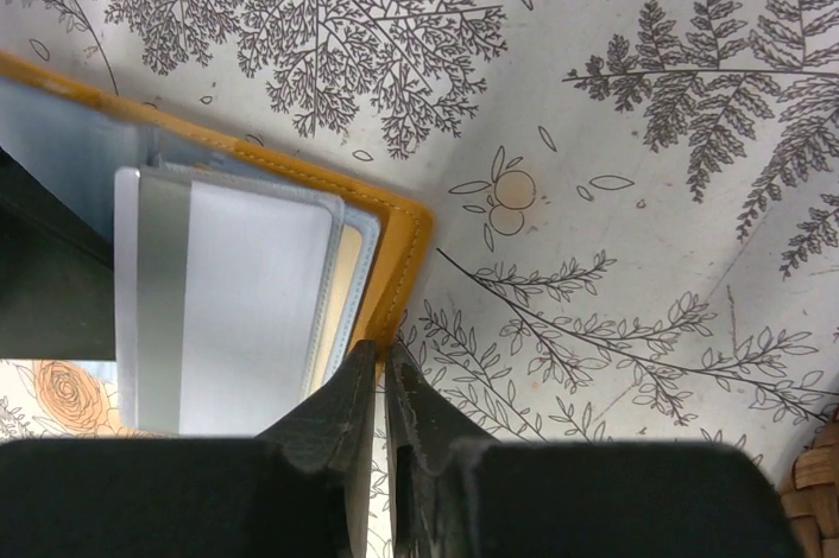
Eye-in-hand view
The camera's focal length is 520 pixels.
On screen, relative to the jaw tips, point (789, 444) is lower.
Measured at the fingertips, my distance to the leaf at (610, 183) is 0.08 metres.
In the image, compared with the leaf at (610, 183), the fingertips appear lower.
